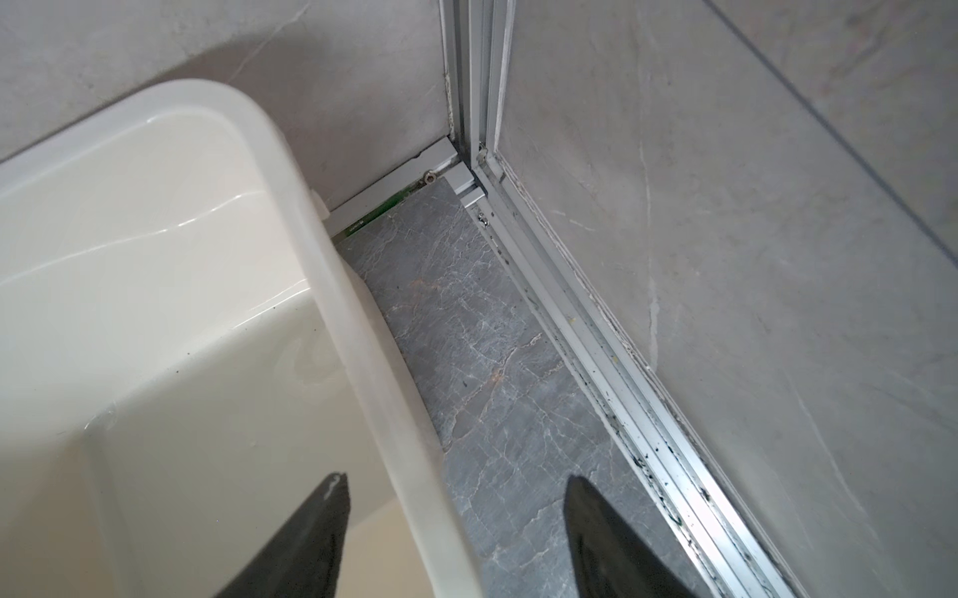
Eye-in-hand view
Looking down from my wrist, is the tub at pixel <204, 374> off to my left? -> Yes.
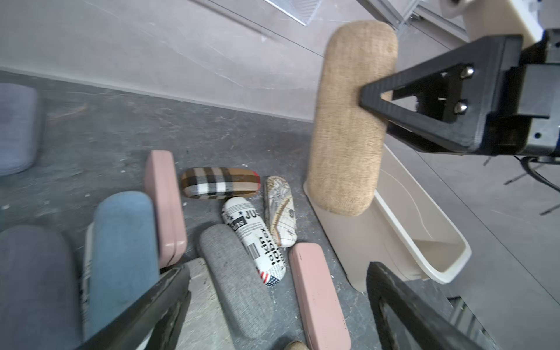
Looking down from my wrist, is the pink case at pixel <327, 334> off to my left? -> No.
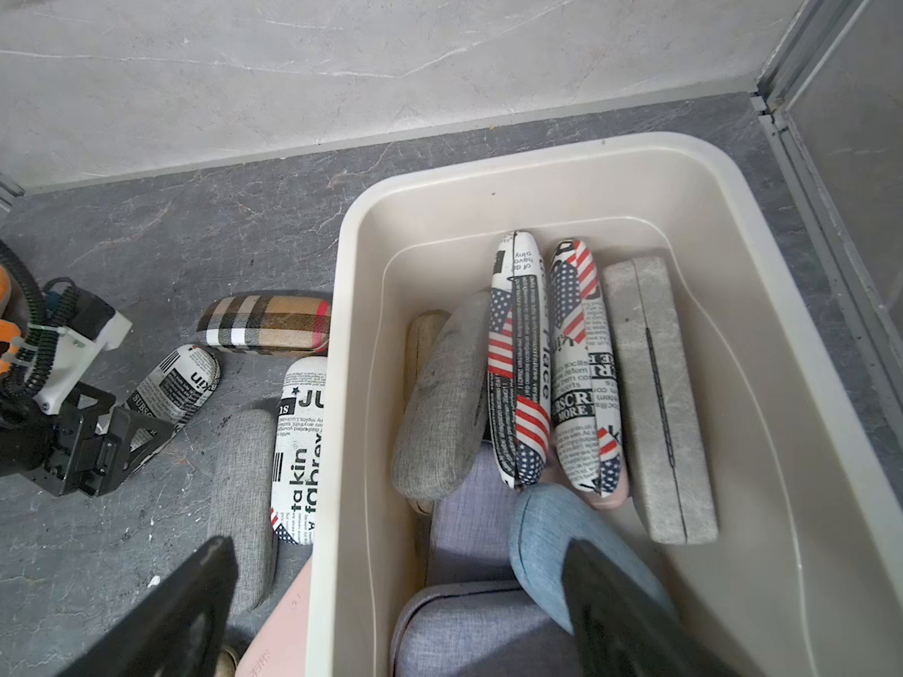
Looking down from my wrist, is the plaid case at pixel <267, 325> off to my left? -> Yes.
